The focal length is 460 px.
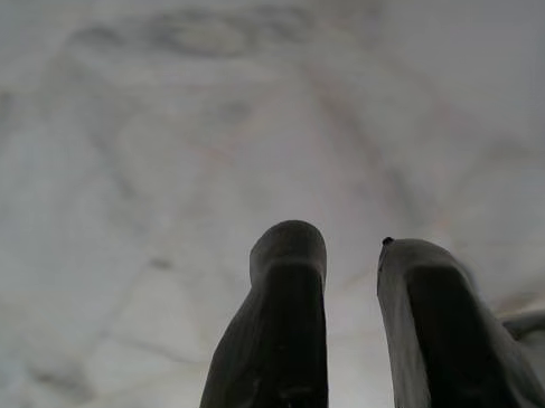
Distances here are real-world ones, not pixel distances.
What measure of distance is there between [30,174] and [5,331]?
26.4cm

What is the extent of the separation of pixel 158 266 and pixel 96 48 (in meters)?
0.394

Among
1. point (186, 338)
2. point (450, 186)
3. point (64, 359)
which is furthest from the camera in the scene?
point (64, 359)

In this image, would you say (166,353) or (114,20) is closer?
(166,353)

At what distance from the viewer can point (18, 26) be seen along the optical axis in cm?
83.6

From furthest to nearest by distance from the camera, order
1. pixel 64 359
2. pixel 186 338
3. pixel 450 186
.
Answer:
pixel 64 359 → pixel 186 338 → pixel 450 186

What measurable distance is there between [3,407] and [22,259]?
239 millimetres

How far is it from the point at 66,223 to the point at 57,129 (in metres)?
0.163

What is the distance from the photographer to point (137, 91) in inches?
30.00

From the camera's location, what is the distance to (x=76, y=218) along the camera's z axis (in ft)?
2.507

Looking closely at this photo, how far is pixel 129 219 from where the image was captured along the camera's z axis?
72.9cm

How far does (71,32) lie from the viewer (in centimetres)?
80.7

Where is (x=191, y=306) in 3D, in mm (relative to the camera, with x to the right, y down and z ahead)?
(-116, 150, 668)

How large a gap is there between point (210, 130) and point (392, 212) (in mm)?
302

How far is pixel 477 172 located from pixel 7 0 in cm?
85.9

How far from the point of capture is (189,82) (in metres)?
0.734

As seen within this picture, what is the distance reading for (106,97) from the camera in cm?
77.6

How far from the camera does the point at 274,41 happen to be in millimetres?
701

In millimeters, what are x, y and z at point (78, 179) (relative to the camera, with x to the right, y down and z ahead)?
(-318, -41, 771)

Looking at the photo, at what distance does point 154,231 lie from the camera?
27.77 inches

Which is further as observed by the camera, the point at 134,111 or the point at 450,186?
the point at 134,111

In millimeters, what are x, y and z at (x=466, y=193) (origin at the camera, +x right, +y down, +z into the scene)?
(258, -13, 581)

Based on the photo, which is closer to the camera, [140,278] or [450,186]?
[450,186]
